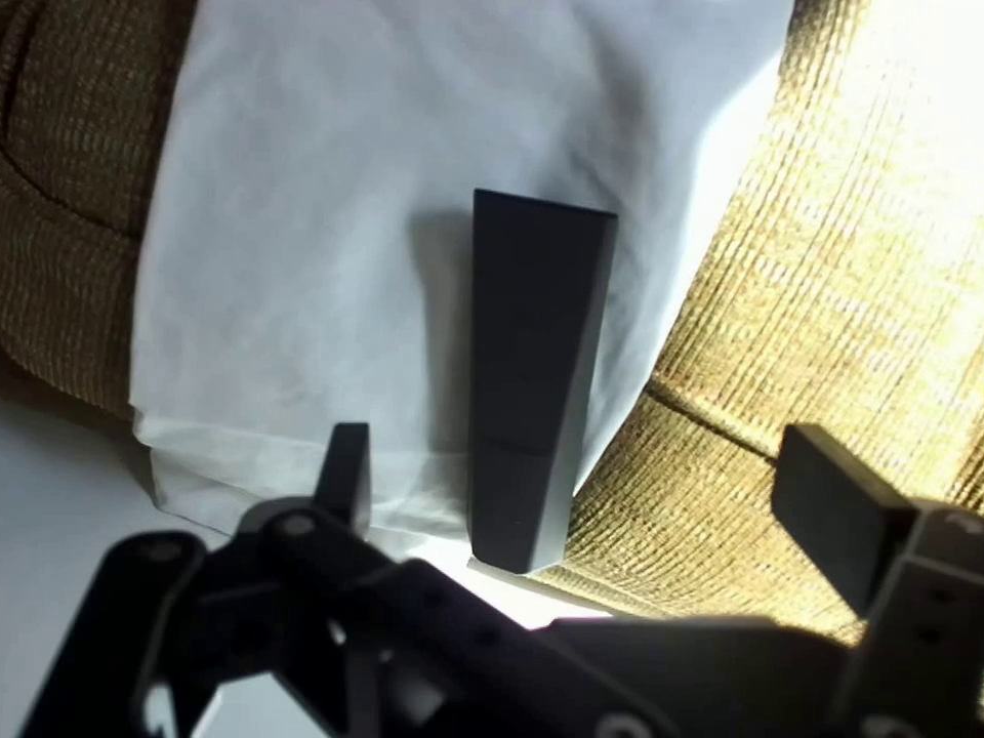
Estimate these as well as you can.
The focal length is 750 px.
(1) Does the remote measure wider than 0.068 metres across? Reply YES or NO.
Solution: NO.
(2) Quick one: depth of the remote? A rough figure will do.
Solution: 0.25 metres.
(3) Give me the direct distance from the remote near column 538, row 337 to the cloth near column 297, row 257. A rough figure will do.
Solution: 0.09 metres.
